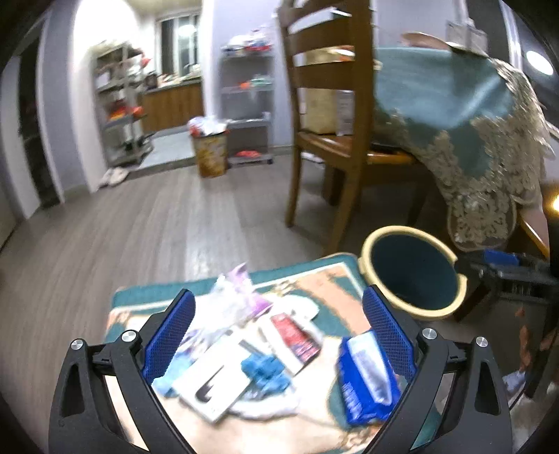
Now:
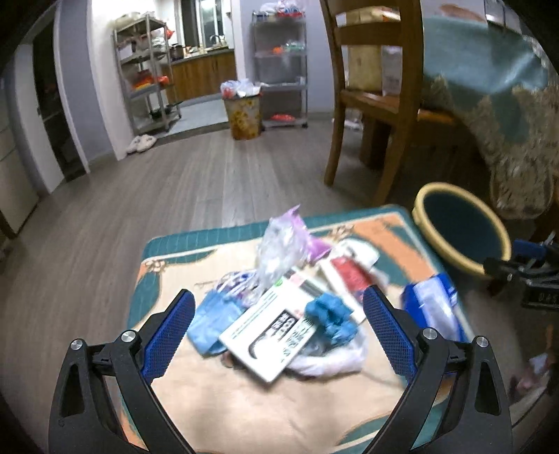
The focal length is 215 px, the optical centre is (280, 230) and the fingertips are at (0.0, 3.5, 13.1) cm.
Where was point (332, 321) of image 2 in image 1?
[262, 376]
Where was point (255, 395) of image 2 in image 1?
[206, 430]
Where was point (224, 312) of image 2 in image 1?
[175, 365]
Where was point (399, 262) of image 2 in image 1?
[340, 314]
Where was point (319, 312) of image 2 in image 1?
[249, 369]
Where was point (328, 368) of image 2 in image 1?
[264, 412]
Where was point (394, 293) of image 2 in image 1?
[334, 344]
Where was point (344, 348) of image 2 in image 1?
[279, 395]
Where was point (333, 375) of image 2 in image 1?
[270, 417]
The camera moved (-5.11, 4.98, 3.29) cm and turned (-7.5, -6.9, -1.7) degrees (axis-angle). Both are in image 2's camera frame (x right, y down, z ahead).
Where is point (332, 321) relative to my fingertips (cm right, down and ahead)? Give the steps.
Match in image 1: (262, 376)
Lens distortion: too large to triangulate
Depth by eye: about 19.4 cm
Right of the camera: about 5.1 cm
Down from the camera: about 9.0 cm
From the fingertips = (right, down, depth) - fingertips = (5.1, 9.0, 19.4) - (0.0, 3.5, 13.1) = (5.1, 5.5, 6.3) cm
Between the fingers? no
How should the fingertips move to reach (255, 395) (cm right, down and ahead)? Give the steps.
Match in image 1: (206, 430)
Lens distortion: too large to triangulate
Depth by eye: about 18.7 cm
Right of the camera: about -2.8 cm
Down from the camera: about 18.4 cm
From the fingertips = (right, down, depth) - fingertips = (-2.8, 18.4, 18.7) - (0.0, 3.5, 13.1) = (-2.8, 14.9, 5.6) cm
Between the fingers? no
